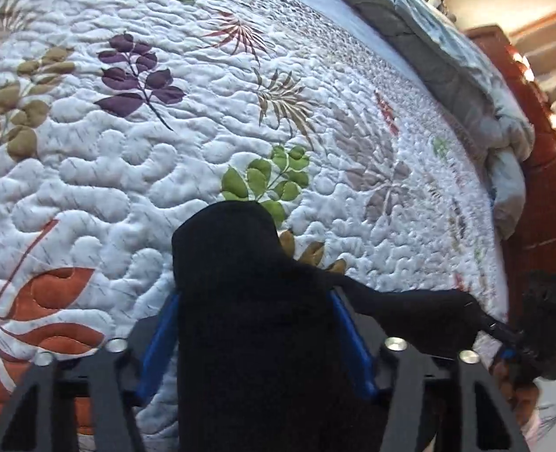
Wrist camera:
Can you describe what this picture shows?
A gripper with dark jaws is positioned over a piece of black fabric lying on a pale quilted bedspread with a colorful leaf pattern.
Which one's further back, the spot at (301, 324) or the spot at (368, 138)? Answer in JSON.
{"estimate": "spot at (368, 138)"}
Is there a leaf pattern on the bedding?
Yes, the bedding is decorated with leaves in several colors.
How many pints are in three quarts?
There are six pints in three quarts.
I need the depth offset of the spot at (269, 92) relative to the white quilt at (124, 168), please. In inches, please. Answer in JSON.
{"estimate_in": 3.8}
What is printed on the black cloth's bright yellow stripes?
The black cloth has no yellow stripes; it looks plain.
